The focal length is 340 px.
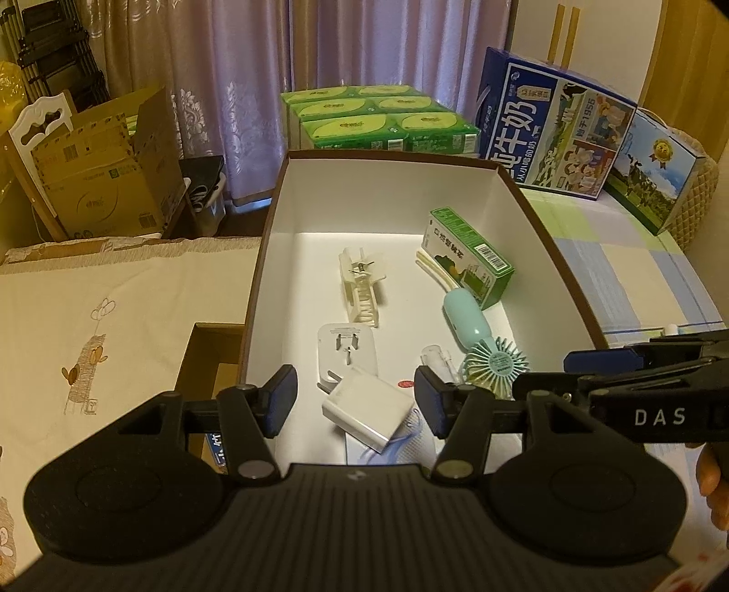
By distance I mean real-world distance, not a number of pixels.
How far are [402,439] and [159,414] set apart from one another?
0.605 feet

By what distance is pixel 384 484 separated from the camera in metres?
0.056

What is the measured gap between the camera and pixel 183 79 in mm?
1138

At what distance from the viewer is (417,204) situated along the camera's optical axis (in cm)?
39.1

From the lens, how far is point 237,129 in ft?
4.500

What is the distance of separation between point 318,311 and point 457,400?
0.251 metres

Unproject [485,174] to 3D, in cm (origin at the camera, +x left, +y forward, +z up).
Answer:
(-14.8, 35.9, 13.3)

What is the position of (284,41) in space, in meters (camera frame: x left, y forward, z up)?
(0.289, 1.063, 0.981)

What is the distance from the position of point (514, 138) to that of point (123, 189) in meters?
0.957

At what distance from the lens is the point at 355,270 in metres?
0.326

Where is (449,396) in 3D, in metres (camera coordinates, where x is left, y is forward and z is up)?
(-0.031, 0.107, -0.036)

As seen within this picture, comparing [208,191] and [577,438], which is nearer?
[577,438]

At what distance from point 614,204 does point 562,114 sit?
0.266 m

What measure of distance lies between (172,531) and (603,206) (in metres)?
0.749

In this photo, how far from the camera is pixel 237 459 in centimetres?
6.3

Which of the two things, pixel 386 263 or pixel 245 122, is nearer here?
pixel 386 263

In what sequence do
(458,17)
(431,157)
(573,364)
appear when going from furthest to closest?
(458,17) → (431,157) → (573,364)

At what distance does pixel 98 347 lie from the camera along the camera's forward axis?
58.5 centimetres

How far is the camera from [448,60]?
3.719ft

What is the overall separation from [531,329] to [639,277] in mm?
320

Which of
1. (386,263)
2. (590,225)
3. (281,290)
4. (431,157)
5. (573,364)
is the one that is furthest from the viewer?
(590,225)

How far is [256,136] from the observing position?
1422 mm

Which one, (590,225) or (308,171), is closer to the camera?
(308,171)
